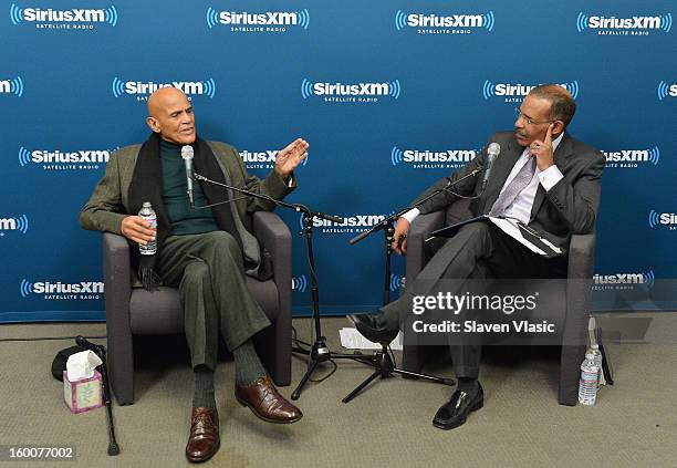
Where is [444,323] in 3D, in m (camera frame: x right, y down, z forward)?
(0.41, 0.35, 3.50)

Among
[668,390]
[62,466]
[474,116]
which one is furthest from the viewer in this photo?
[474,116]

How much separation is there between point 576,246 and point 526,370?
0.71 meters

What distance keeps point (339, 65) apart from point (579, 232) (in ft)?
4.61

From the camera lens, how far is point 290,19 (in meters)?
4.10

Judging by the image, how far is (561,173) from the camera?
3551mm

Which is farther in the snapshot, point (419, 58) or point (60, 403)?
point (419, 58)

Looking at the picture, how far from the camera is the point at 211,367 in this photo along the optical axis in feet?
10.7

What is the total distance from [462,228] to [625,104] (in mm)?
1364

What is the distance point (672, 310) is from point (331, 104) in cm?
205

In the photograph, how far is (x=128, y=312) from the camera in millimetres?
3359

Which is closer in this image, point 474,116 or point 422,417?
point 422,417

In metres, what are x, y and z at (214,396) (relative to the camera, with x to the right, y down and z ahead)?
(-0.45, 0.59, 3.26)

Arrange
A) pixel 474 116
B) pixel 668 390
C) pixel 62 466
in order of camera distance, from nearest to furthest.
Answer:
pixel 62 466
pixel 668 390
pixel 474 116

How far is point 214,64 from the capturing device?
4113mm

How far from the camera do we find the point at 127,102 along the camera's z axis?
4102 millimetres

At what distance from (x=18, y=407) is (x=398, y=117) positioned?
6.95 feet

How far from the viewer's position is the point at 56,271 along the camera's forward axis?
4281mm

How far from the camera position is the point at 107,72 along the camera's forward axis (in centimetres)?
406

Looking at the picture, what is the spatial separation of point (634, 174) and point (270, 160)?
1.81 meters

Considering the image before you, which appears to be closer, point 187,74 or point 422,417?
point 422,417

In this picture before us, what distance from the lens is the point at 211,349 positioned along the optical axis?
10.7 feet

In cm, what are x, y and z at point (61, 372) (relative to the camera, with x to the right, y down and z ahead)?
(-113, 56, 365)
